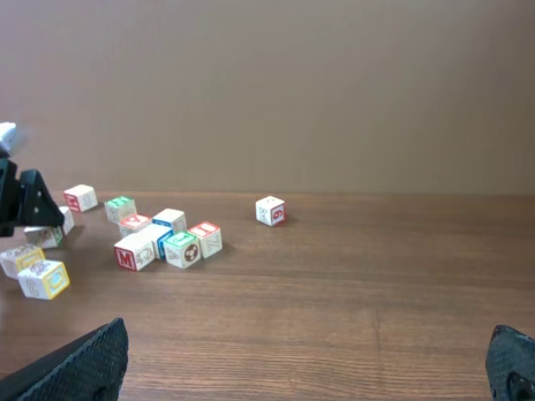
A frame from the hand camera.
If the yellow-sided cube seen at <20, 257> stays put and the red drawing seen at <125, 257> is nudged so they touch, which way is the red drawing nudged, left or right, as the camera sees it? left
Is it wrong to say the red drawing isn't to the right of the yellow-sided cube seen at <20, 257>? yes
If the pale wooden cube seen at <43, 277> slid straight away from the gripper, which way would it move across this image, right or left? left
